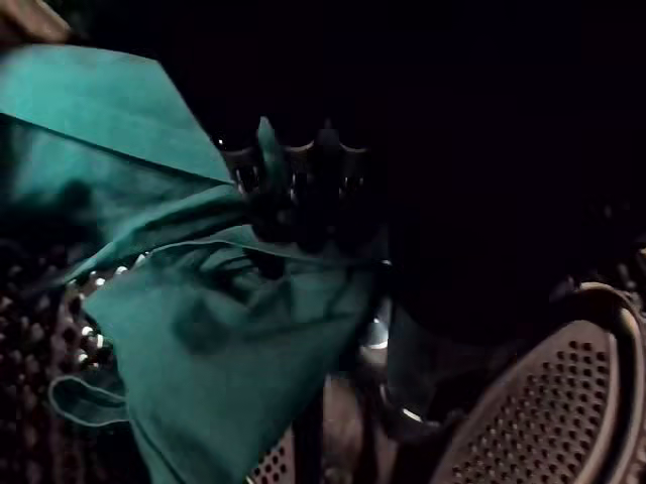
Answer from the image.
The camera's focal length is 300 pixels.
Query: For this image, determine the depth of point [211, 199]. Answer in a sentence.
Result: Looking through the camera, point [211, 199] is about 160 mm away.
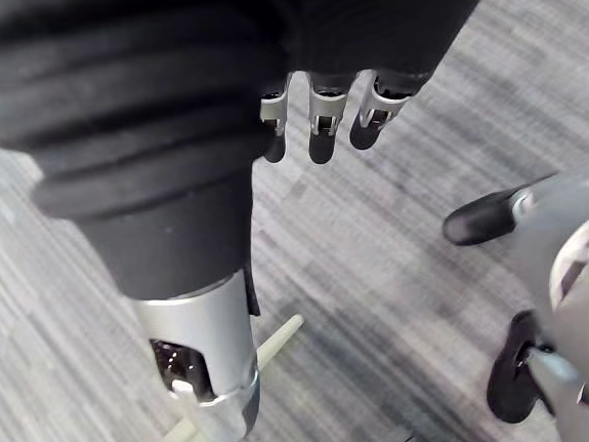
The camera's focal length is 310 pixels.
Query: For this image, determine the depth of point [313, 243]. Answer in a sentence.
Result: Looking through the camera, point [313, 243] is about 640 mm away.
